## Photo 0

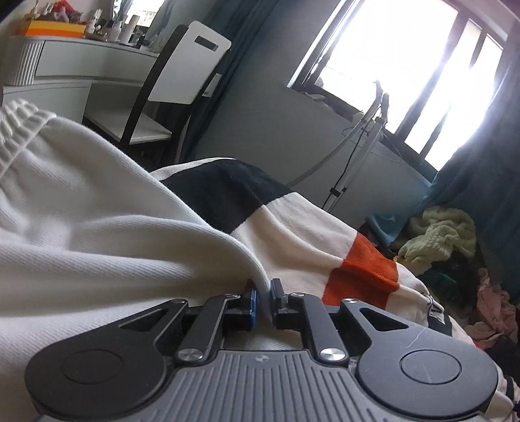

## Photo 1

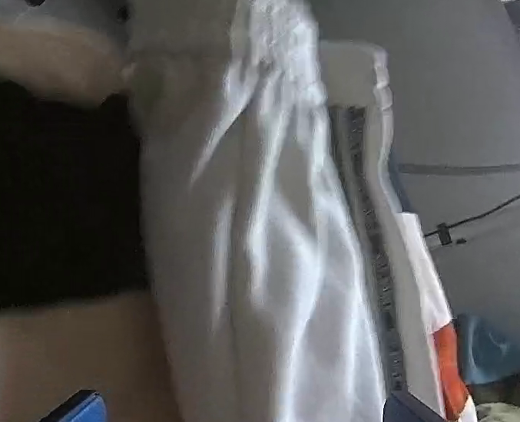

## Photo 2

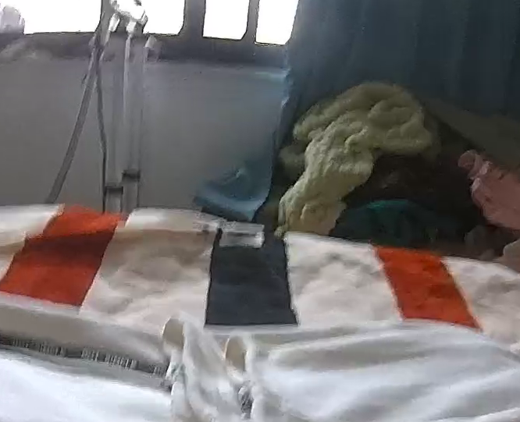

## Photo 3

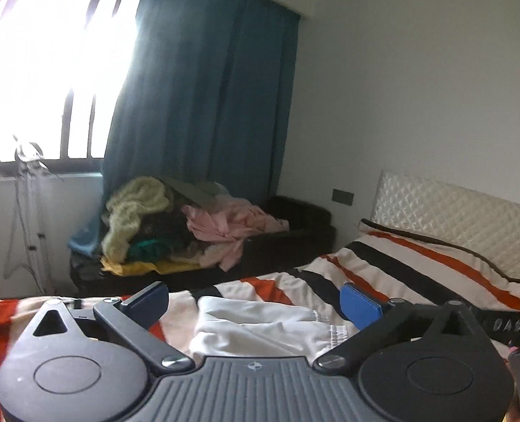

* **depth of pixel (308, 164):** 201.6 cm
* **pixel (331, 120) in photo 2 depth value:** 164.8 cm
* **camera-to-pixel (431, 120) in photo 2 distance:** 167.6 cm
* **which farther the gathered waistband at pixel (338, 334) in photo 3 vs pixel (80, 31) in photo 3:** pixel (80, 31) in photo 3
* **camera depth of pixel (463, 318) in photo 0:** 82.8 cm
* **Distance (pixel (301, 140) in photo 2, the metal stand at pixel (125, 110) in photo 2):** 53.0 cm
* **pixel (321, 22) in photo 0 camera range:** 112.5 cm
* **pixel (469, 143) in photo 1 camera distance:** 157.4 cm
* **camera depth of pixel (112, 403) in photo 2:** 33.7 cm
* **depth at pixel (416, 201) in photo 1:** 156.4 cm
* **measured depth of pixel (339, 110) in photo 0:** 134.5 cm
